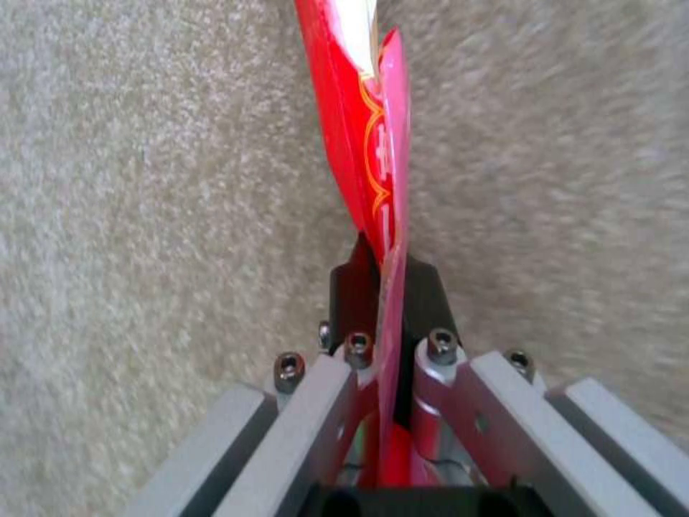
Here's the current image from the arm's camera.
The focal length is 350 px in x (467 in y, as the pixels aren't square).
camera depth of the spot at (481, 235): 12.5 centimetres
the spot at (642, 334) distance from lens: 10.8 centimetres
the spot at (289, 53) z-depth: 15.4 centimetres
far object the spot at (301, 131) vs the spot at (166, 54): the spot at (166, 54)
more distant: the spot at (472, 317) or the spot at (108, 433): the spot at (108, 433)
spatial distance the spot at (642, 334) to the spot at (301, 131): 13.4 centimetres
